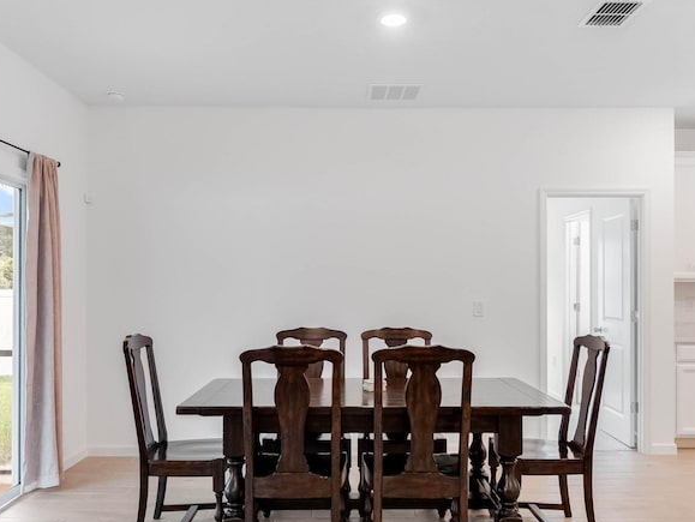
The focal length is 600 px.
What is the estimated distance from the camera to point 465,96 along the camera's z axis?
14.5 ft

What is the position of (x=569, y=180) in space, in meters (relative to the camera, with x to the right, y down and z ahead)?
(1.73, -0.63, 4.71)

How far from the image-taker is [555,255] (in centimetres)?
701

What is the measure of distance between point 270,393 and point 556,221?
491 centimetres

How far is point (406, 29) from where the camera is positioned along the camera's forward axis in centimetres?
327

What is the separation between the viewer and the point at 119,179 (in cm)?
467

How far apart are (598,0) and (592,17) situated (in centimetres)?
18

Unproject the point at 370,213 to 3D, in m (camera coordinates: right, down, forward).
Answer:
(0.18, -0.37, 4.70)

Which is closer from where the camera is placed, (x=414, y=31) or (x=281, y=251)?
(x=414, y=31)

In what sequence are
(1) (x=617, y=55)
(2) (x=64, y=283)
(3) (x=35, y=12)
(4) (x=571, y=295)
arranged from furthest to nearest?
(4) (x=571, y=295) > (2) (x=64, y=283) > (1) (x=617, y=55) > (3) (x=35, y=12)

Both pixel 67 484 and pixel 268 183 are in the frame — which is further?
pixel 268 183

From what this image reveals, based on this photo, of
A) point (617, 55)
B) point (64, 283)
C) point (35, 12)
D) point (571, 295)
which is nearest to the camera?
point (35, 12)

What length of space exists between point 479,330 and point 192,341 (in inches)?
87.3

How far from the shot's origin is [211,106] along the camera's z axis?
4.66m

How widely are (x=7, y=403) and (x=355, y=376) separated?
2349mm

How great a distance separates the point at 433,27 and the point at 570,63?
3.49 feet

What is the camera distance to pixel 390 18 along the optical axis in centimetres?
312

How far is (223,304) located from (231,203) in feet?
2.57

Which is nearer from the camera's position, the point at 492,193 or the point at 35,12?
the point at 35,12

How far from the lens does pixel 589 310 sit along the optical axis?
19.1 feet

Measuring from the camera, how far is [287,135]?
4702mm

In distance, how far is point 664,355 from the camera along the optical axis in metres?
4.70

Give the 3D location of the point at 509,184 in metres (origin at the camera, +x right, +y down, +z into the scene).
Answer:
(1.26, -0.60, 4.71)
